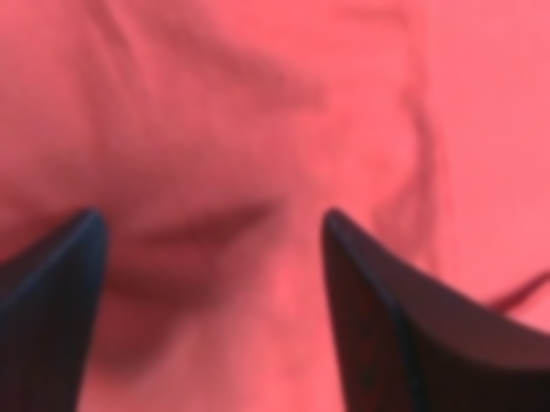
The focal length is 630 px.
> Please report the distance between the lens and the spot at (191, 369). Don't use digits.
seventeen centimetres
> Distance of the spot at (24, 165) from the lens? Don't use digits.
fourteen centimetres
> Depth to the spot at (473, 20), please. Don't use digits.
eighteen centimetres
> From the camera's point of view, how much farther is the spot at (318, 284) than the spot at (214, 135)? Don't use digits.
three centimetres
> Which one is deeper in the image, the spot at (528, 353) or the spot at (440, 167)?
the spot at (440, 167)
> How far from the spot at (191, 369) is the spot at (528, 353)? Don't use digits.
eleven centimetres
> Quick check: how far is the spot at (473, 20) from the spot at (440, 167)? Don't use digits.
four centimetres
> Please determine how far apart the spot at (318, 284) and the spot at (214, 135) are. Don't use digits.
six centimetres
